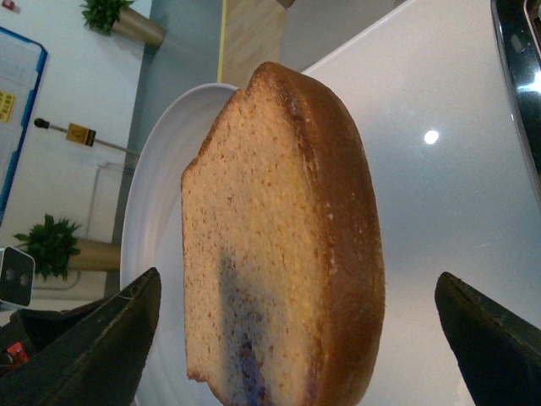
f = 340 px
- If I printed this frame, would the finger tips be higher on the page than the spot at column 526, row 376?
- Yes.
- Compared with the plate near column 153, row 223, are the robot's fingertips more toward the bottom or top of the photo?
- The robot's fingertips are nearer the bottom of the photo than the plate near column 153, row 223.
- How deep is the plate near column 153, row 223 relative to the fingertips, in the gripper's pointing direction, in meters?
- To be level with the plate near column 153, row 223, the gripper must still advance 0.141 m.
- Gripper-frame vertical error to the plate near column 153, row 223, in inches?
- In the gripper's own frame, the vertical correction needed to align with the plate near column 153, row 223 is 2.8 in down.
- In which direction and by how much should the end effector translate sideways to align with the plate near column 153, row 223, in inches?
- The lateral shift required before the jaws line up with the plate near column 153, row 223 is 3.9 in to the left.
